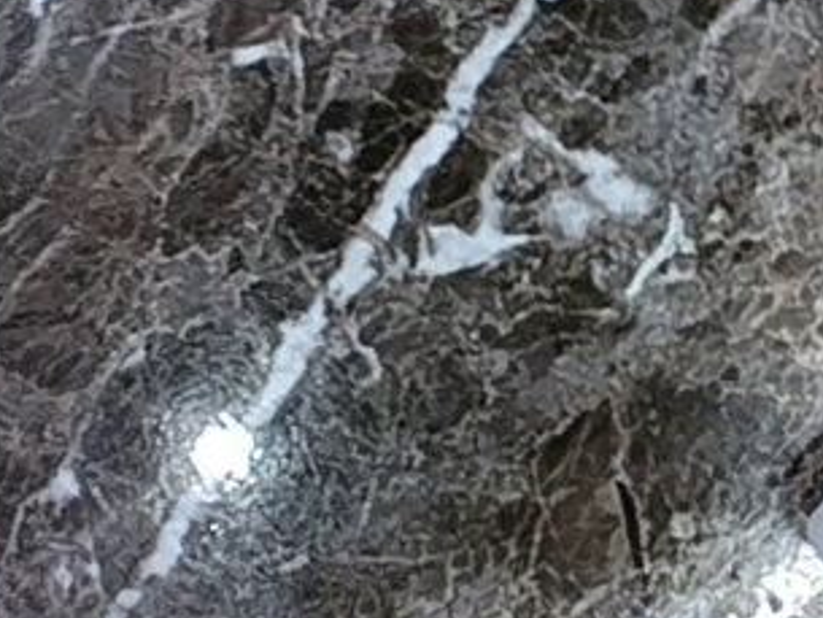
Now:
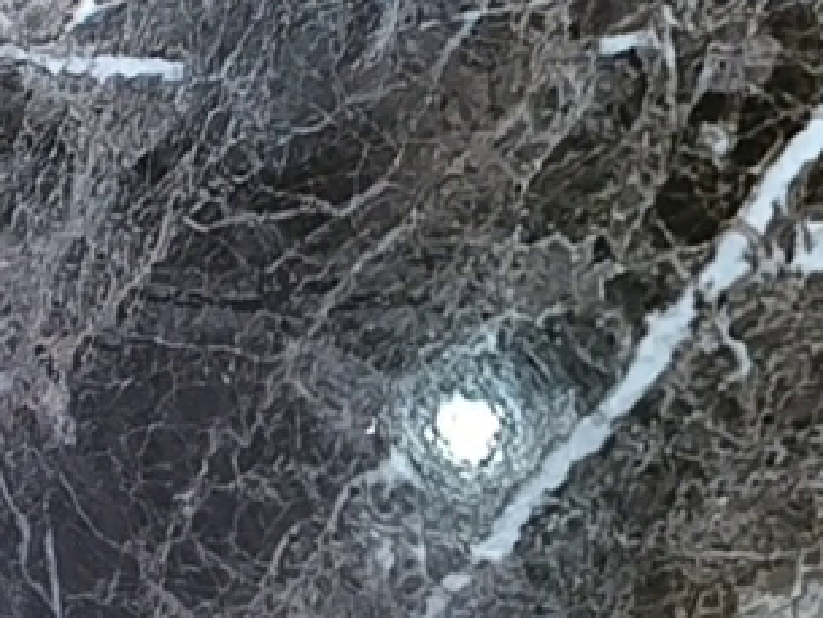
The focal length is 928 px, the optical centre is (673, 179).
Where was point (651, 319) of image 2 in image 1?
[285, 328]
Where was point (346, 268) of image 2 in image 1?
[6, 287]
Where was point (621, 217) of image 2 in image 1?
[253, 227]
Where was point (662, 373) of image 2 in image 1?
[298, 381]
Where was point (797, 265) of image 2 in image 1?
[421, 270]
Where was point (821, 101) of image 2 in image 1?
[442, 106]
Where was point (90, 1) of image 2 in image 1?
out of view
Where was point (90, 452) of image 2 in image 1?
out of view
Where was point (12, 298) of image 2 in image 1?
out of view
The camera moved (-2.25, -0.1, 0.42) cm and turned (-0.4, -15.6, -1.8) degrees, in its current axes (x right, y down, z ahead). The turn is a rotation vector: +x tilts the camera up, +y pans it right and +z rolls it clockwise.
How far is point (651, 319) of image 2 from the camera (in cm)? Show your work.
Same point in image 1: (285, 328)
Lens distortion: too large to triangulate
Estimated depth ≈ 16.8 cm
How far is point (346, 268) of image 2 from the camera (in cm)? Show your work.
Same point in image 1: (6, 287)
Lens distortion: too large to triangulate
Estimated depth ≈ 17.9 cm
